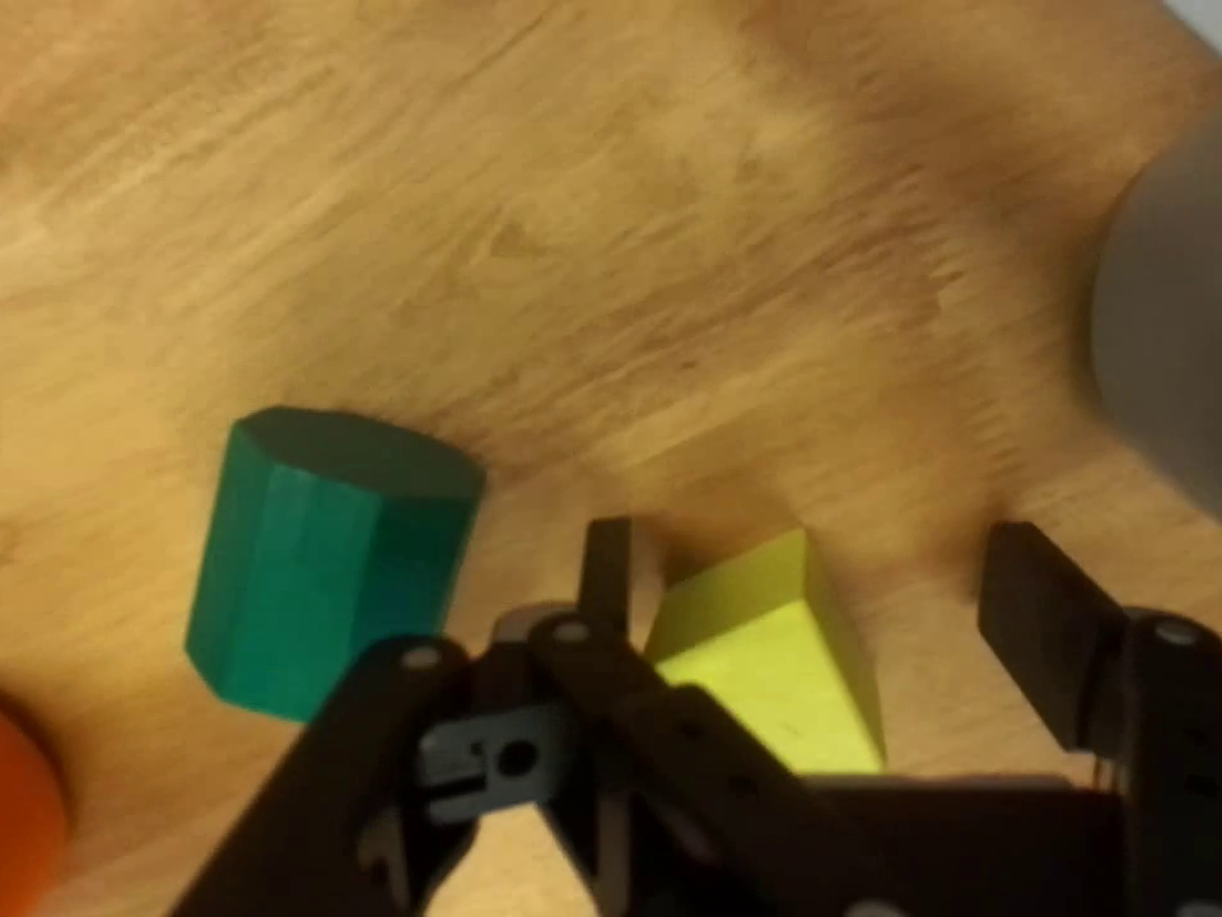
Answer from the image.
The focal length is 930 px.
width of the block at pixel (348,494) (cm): 3.6
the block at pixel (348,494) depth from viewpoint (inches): 5.0
